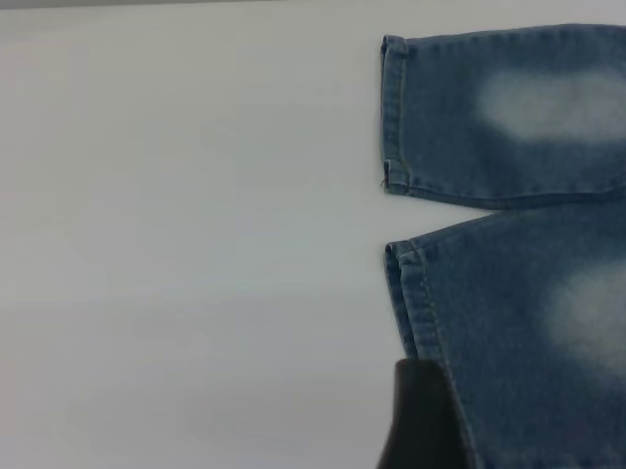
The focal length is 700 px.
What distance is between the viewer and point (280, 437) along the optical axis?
1.419 ft

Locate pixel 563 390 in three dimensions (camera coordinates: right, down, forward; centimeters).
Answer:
(15.8, 9.9, 44.3)

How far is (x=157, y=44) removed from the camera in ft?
2.249

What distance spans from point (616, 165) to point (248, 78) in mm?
326

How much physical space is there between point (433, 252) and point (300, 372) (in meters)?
0.137

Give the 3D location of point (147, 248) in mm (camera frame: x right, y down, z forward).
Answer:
(-124, 10, 529)

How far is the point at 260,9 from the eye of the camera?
2.362ft

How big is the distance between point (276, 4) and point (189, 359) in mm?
411

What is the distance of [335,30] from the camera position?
0.697 meters

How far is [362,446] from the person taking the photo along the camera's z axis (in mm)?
427

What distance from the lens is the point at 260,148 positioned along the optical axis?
59.5cm

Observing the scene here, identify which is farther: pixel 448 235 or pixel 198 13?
pixel 198 13

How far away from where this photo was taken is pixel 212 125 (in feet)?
2.011

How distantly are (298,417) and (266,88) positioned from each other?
1.056 ft

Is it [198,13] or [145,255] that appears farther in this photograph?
[198,13]

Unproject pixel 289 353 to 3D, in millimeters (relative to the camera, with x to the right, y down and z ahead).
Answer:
(-16, 80, 470)

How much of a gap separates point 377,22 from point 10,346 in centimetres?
45.2

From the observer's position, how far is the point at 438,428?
3.91 inches

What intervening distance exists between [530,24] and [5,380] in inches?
22.08

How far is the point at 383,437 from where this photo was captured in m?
0.431
